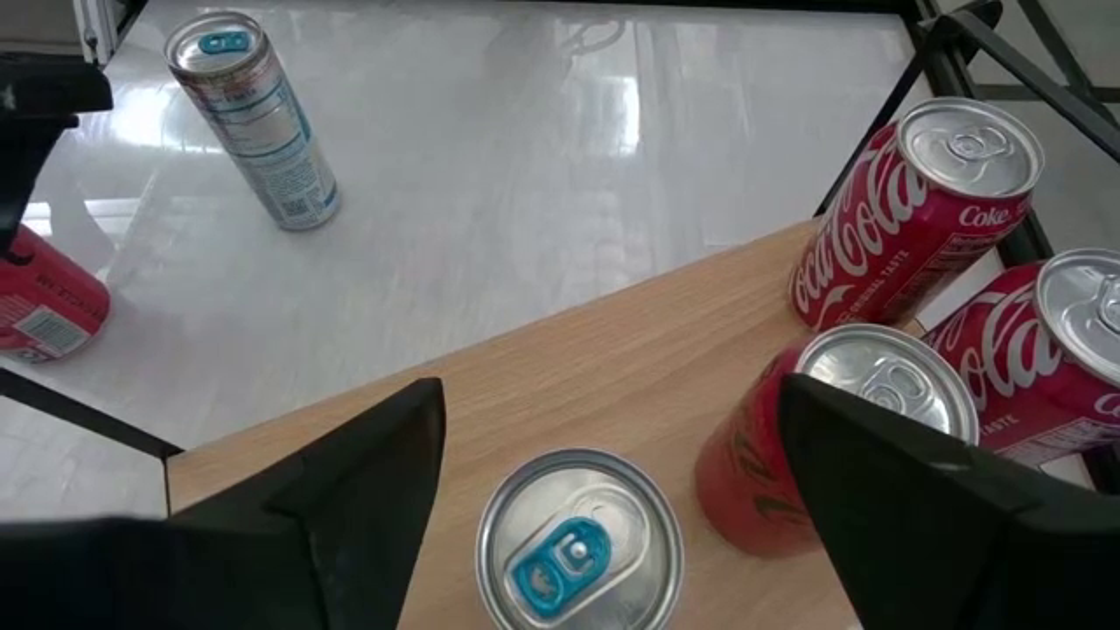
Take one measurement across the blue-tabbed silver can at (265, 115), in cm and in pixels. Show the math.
Physical span ≈ 5.2 cm
Opposite edges: (222, 145), (294, 95)
Span in pixels = √((294 − 222)² + (145 − 95)²) = 88 px
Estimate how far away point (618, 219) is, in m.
0.417
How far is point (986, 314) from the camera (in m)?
0.205
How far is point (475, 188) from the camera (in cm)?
43.2
